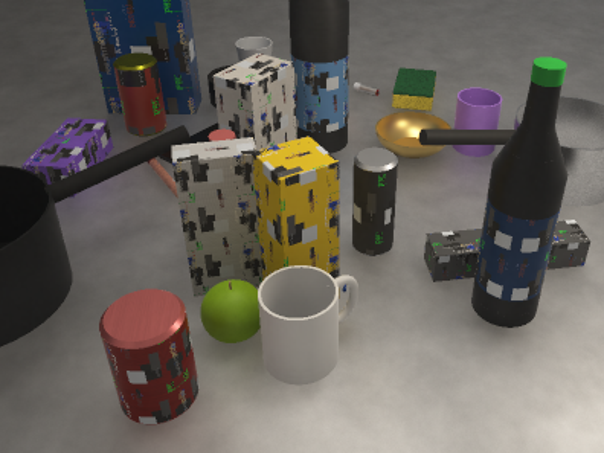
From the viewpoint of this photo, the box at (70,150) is 0.96 m away.
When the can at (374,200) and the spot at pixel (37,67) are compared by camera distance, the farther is the spot at pixel (37,67).
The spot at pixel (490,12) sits 1.58 m from the camera.
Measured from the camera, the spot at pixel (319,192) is 0.66 m away.
